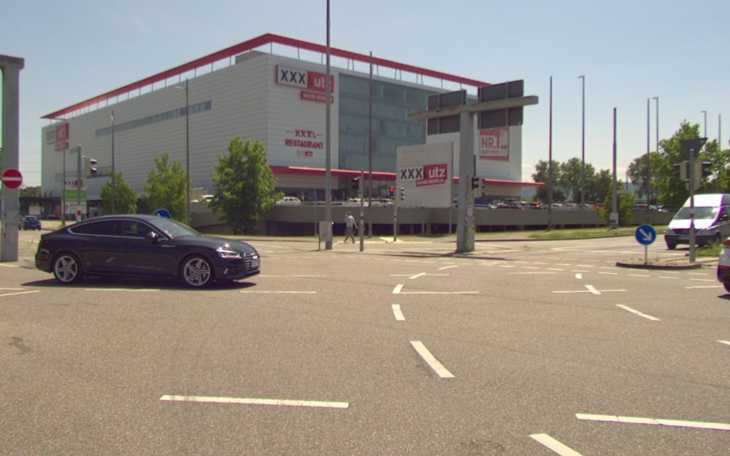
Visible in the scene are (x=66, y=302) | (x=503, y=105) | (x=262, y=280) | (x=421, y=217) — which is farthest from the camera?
(x=421, y=217)

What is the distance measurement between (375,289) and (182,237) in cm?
396

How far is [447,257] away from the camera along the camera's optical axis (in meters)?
24.4

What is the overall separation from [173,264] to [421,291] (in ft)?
15.8

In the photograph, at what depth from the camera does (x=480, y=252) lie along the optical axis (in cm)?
2708

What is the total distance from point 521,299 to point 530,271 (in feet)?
21.7

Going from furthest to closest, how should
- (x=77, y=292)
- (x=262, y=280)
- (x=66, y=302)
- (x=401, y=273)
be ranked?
1. (x=401, y=273)
2. (x=262, y=280)
3. (x=77, y=292)
4. (x=66, y=302)

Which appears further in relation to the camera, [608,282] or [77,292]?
[608,282]

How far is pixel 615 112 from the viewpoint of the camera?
5444 centimetres

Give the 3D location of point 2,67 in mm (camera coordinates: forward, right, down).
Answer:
(16732, -10402, -4477)

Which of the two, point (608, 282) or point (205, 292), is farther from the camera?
point (608, 282)

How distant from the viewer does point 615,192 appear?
5447 cm

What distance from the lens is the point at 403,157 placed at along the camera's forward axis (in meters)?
45.2

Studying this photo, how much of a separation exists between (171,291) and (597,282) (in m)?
8.99

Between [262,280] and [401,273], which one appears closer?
[262,280]

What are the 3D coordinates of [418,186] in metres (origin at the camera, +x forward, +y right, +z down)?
(44.00, 3.61, -2.78)

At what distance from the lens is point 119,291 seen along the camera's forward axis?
11254mm

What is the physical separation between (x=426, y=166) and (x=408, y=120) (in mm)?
14962

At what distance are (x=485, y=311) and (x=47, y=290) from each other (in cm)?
791

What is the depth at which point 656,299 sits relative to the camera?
1129cm

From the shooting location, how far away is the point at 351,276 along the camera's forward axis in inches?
599

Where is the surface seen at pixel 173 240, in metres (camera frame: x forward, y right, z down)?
(11.85, -3.71, 0.25)

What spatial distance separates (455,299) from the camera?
36.6ft
